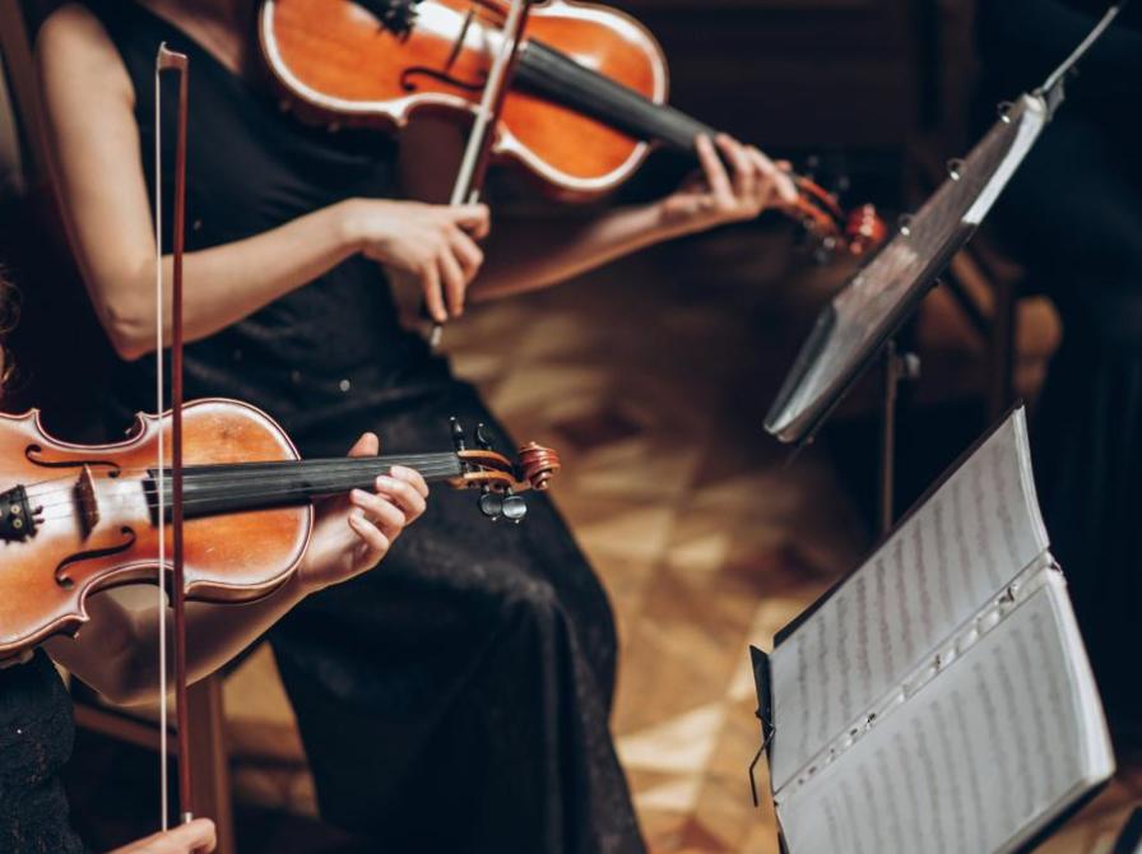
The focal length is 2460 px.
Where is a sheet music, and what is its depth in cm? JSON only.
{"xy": [906, 598], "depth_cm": 182.8}
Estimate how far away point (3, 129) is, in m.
2.415
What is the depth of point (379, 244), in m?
2.253
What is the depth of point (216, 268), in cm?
228.3
